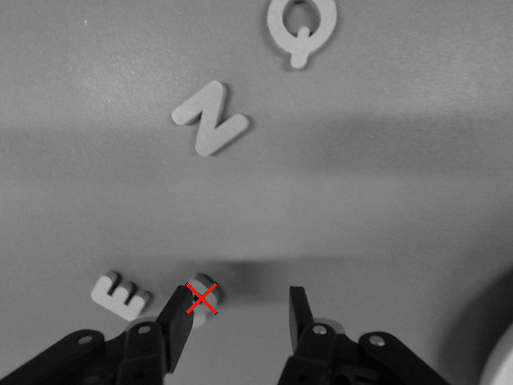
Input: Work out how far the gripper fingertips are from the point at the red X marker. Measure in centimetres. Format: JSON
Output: {"estimate_cm": 3.9}
